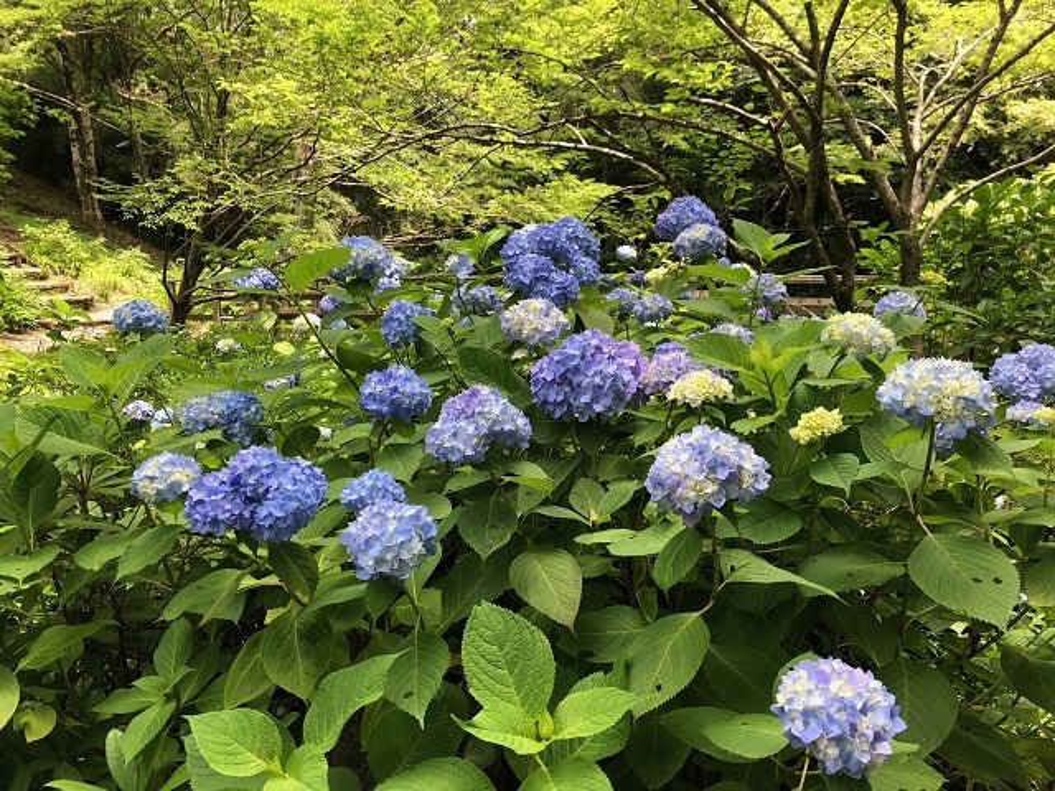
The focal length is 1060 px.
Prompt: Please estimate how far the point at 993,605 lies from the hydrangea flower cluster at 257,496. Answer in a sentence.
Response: The real-world distance between the point at 993,605 and the hydrangea flower cluster at 257,496 is approximately 89 centimeters.

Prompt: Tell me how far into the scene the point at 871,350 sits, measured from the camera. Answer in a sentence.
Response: From where the picture was taken, the point at 871,350 is about 161 centimeters away.

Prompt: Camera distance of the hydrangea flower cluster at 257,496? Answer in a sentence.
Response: From the look of it, the hydrangea flower cluster at 257,496 is 131 centimeters from the camera.

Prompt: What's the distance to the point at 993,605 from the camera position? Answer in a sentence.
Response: The estimated depth of the point at 993,605 from the camera is 124 centimeters.

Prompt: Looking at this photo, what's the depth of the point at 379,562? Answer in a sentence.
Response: The estimated depth of the point at 379,562 from the camera is 124 centimeters.

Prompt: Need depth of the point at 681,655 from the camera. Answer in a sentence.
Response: The point at 681,655 is at a depth of 125 centimeters.

